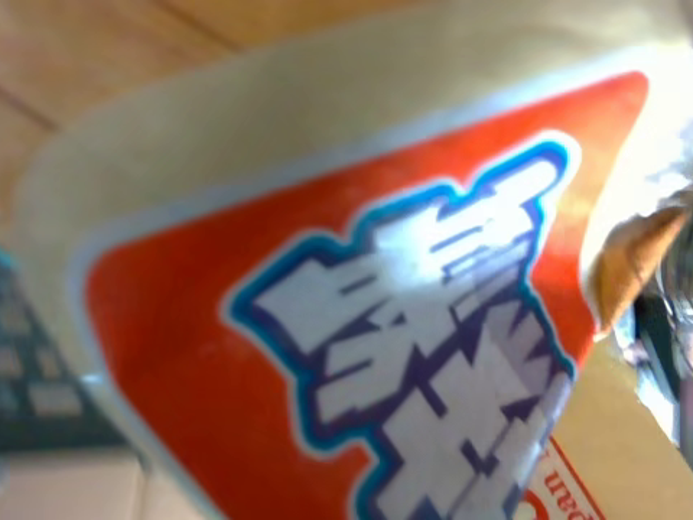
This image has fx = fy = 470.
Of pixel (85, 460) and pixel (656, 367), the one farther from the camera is pixel (656, 367).
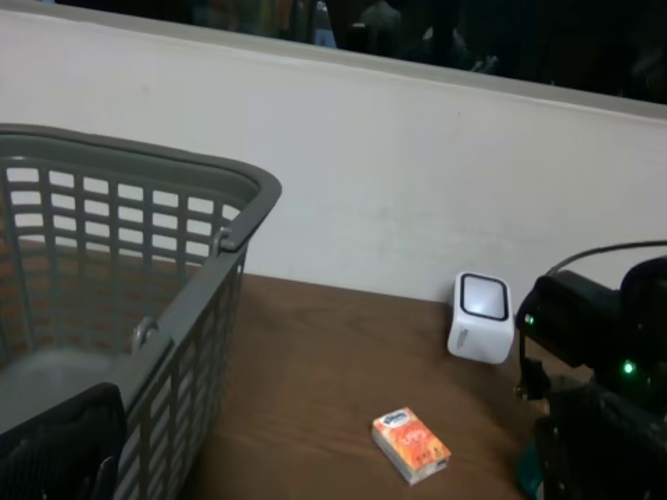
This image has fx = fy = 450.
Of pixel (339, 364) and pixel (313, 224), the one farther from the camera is pixel (313, 224).
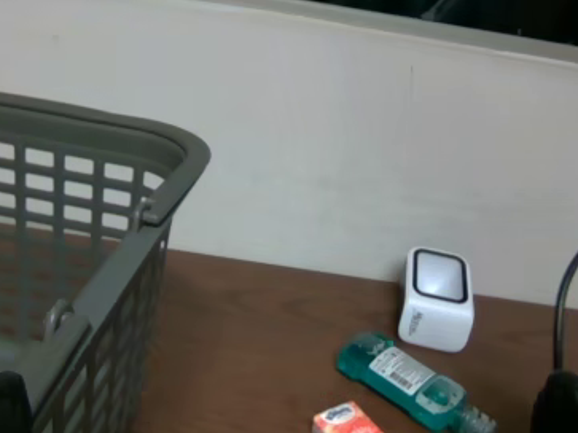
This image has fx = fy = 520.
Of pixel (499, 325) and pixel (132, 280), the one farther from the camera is pixel (499, 325).
